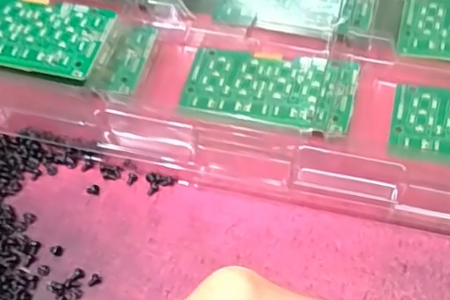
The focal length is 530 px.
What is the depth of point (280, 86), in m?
0.291
